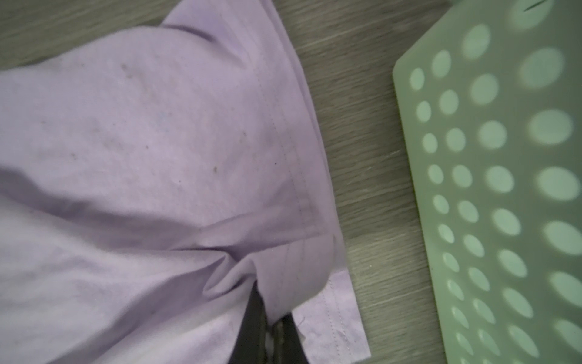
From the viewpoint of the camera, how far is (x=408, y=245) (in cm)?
12.6

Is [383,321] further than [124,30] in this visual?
Yes

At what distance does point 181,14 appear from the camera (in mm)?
105

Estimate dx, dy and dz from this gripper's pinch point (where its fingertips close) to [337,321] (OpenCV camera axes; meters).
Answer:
(0.039, 0.033, 0.038)

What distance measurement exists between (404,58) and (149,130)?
0.445ft

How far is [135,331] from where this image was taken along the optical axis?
0.123 metres

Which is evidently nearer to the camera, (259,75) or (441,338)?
(259,75)

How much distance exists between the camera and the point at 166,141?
11.0 centimetres

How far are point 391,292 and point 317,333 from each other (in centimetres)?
5.4

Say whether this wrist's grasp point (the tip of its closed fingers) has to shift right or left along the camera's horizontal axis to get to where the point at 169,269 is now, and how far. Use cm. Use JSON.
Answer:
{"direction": "left", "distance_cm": 6.2}

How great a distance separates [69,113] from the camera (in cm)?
11.1

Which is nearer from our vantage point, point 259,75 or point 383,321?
point 259,75

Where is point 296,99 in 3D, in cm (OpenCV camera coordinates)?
(0.9, -4.4, 11.4)

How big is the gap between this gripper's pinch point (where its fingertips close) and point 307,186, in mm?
57

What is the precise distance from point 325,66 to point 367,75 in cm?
2.5

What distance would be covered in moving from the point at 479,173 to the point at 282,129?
87 mm

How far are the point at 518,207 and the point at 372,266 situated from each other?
0.077 metres

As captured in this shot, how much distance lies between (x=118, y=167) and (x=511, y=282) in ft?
0.598

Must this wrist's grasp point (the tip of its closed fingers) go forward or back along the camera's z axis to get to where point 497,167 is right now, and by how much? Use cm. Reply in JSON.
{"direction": "back", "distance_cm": 2.5}

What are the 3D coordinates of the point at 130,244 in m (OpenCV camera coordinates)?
(-0.085, 0.033, 0.117)

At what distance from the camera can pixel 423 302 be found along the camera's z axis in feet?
0.426

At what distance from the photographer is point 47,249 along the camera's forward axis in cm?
11.5

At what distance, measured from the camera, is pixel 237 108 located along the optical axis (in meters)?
0.112

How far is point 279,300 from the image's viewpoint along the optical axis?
0.084 meters

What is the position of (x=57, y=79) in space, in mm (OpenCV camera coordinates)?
(-122, -53, 111)
